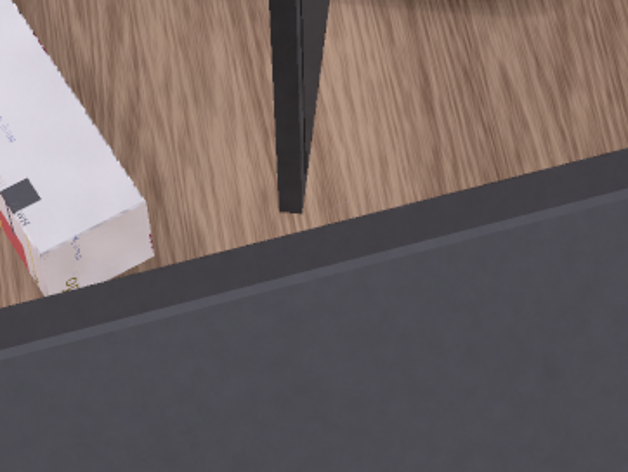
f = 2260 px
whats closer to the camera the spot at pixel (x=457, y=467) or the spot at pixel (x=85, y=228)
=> the spot at pixel (x=457, y=467)
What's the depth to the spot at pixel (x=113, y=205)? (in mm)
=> about 816 mm
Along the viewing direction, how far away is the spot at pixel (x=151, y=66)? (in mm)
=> about 896 mm
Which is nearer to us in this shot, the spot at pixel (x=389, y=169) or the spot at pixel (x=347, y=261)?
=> the spot at pixel (x=347, y=261)
